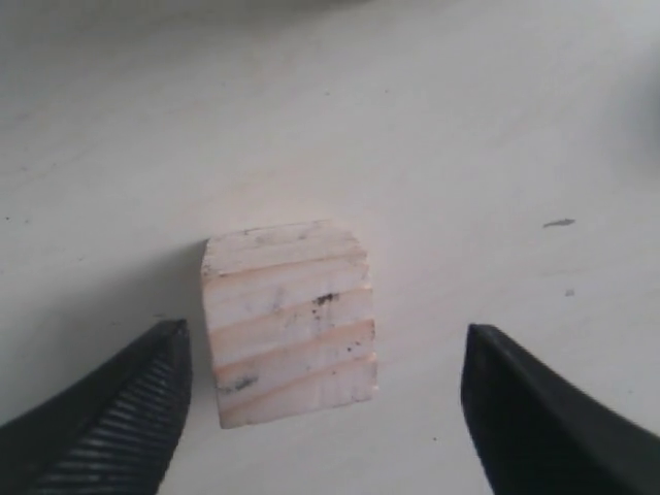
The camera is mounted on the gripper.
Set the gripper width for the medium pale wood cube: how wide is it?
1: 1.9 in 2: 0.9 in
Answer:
1: 1.9 in
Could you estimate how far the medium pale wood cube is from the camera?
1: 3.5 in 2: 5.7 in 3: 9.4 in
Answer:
2: 5.7 in
